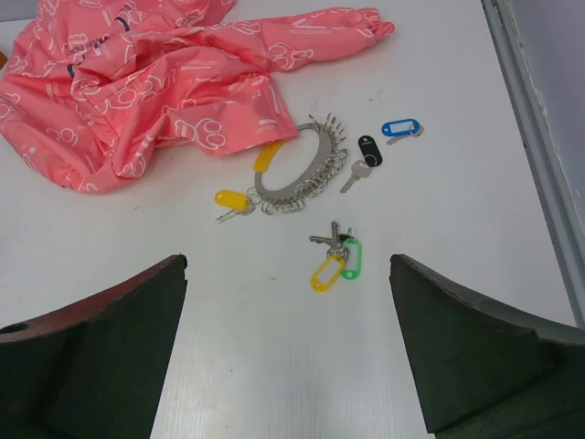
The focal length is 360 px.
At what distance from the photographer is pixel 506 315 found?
8.4 centimetres

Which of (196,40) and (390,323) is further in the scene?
(196,40)

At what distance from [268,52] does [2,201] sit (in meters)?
0.429

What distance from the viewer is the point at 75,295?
0.435 m

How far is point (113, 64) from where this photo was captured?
0.446 meters

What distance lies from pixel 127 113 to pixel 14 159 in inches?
8.07

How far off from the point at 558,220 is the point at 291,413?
1.216 feet

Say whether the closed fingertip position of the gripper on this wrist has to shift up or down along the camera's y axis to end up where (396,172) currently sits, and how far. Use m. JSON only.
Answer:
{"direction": "up", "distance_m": 0.078}

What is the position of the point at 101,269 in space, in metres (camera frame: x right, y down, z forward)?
(-0.239, 0.061, 0.444)

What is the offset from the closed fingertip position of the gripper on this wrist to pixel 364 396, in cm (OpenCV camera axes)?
(7.5, 16.2, 21.3)

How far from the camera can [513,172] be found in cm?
43.4

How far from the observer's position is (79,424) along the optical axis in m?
0.077

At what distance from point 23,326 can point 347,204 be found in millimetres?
389

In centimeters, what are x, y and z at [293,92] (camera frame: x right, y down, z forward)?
(0.2, -18.4, 51.4)

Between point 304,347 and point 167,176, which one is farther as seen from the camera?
point 167,176

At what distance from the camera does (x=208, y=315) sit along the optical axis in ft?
1.341

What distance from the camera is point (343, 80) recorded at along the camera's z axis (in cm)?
51.3

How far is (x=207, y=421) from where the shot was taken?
1.210 feet

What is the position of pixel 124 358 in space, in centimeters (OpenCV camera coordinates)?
(-4.4, 3.7, 9.4)

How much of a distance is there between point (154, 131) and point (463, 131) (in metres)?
0.391

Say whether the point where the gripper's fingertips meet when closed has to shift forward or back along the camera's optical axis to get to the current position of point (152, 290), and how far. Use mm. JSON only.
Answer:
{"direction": "back", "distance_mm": 38}

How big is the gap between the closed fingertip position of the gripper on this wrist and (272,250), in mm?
282

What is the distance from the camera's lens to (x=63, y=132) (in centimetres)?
48.0

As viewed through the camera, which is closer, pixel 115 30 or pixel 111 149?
pixel 111 149

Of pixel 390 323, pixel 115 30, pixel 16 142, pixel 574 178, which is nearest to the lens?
pixel 390 323

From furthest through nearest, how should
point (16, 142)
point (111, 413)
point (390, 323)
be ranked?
point (16, 142), point (390, 323), point (111, 413)

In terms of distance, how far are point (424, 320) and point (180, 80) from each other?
0.469 meters
